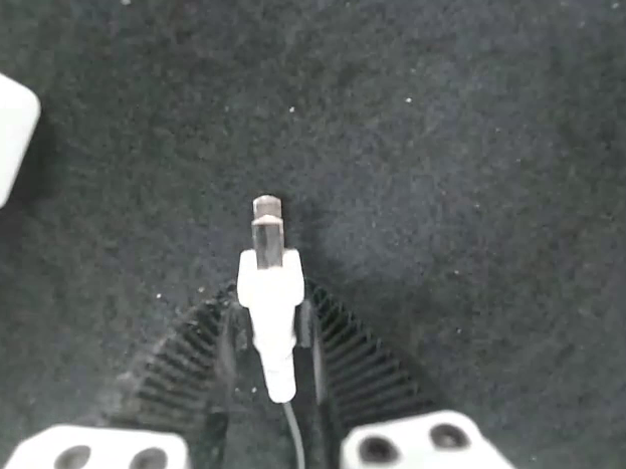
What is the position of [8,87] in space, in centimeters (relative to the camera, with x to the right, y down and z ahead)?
(-6.4, -3.1, 9.4)

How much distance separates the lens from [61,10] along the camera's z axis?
0.305ft

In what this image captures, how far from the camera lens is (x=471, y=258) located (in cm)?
11.6

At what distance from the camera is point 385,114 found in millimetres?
103

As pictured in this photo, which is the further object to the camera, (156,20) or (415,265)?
(415,265)

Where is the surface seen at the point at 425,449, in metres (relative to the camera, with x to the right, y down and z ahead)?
(0.018, 0.034, 0.074)

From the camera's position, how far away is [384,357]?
9.6 centimetres

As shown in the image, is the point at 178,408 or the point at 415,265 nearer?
the point at 178,408

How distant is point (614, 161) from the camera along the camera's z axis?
0.110 meters

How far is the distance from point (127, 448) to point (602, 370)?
0.125m

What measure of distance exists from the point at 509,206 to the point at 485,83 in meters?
0.030

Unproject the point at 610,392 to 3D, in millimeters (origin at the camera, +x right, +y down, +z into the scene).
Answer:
(85, 45, 133)

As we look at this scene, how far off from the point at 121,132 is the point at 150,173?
0.035ft

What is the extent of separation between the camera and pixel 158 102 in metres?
0.100

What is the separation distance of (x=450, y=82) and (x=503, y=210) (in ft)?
0.111

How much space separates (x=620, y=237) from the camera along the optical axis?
0.382ft

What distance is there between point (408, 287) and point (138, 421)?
70 millimetres

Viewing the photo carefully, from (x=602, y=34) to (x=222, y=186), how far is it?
0.298 ft

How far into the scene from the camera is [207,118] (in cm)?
10.2

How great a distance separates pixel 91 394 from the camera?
4.95 inches
